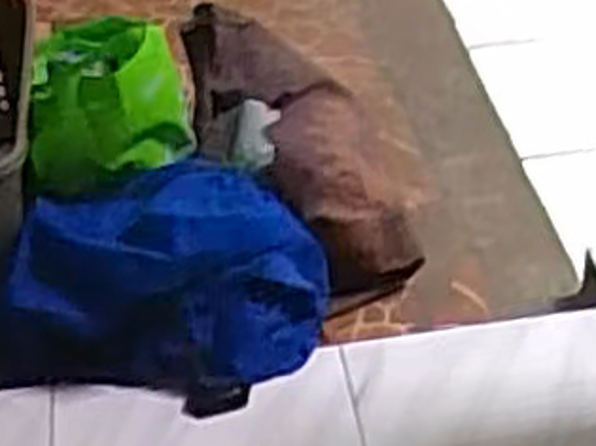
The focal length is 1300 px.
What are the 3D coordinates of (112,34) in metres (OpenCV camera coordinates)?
(-0.282, -0.286, 1.960)

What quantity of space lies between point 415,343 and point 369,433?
0.455 ft

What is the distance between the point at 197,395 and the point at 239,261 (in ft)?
0.622

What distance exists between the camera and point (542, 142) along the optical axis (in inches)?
93.74

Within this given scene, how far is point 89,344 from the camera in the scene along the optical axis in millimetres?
1779

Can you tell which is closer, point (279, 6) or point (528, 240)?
point (528, 240)

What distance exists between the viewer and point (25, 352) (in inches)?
71.31

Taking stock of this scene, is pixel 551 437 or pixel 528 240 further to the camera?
pixel 528 240

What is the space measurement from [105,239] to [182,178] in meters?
0.143

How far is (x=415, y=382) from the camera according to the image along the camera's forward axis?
1.788 meters

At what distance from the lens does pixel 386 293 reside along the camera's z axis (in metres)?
1.968

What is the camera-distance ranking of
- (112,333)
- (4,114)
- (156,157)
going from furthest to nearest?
(4,114) → (156,157) → (112,333)

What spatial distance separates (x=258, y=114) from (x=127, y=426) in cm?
54.1

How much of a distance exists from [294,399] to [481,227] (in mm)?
532

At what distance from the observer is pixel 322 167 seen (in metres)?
1.886

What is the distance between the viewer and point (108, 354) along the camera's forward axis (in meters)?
1.762

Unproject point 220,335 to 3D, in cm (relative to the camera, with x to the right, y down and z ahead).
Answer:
(-10.3, 14.8, 172.6)

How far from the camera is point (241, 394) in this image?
175.4 centimetres

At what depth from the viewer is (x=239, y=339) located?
5.676 ft

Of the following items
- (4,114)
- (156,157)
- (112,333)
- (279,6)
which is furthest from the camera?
(279,6)

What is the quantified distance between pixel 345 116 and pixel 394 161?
19.5cm

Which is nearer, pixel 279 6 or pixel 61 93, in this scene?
pixel 61 93

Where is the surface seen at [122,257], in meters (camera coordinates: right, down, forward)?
(-0.235, 0.046, 1.734)
